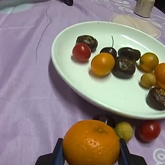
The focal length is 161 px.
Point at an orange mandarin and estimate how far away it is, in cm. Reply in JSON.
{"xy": [90, 147], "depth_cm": 9.5}
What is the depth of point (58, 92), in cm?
23.3
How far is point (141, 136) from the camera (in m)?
0.198
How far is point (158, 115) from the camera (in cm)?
19.3
